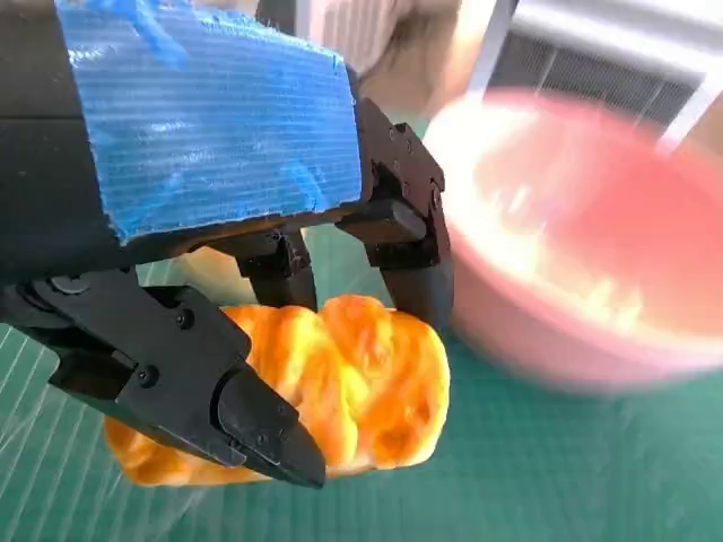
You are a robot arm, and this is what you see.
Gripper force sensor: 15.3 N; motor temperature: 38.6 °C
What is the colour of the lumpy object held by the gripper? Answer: The lumpy object is orange.
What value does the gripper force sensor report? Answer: 15.3 N
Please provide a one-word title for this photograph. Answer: Grasping
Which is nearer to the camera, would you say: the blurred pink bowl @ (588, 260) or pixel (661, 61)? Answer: blurred pink bowl @ (588, 260)
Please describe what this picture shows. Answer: A black robotic gripper with a patch of blue material on it holds a lumpy object above a ridged surface, beside a blurred bowl.
